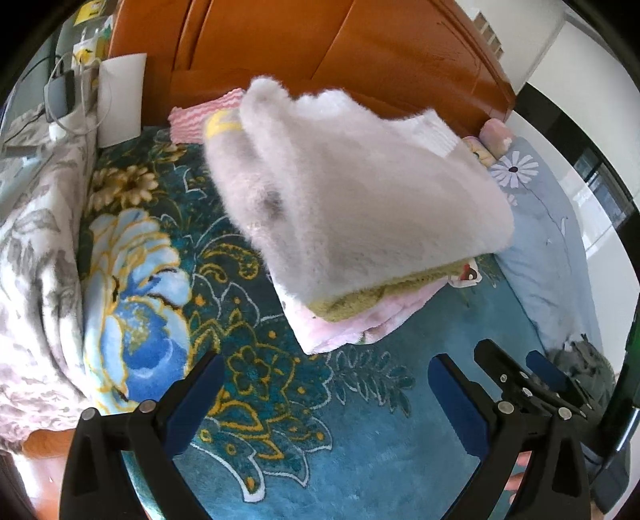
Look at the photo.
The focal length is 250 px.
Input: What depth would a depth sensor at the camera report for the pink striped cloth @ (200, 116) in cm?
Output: 30.7 cm from the camera.
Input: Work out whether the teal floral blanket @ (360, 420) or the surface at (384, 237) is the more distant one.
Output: That would be the teal floral blanket @ (360, 420).
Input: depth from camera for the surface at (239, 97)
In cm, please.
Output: The camera is 33.3 cm from the surface at (239, 97).
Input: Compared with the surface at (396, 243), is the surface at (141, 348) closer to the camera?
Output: no
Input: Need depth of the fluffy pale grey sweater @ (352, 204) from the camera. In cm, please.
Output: Close to 10.5 cm.
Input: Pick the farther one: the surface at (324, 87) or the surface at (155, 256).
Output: The surface at (324, 87).
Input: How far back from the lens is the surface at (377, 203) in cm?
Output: Roughly 11.3 cm.
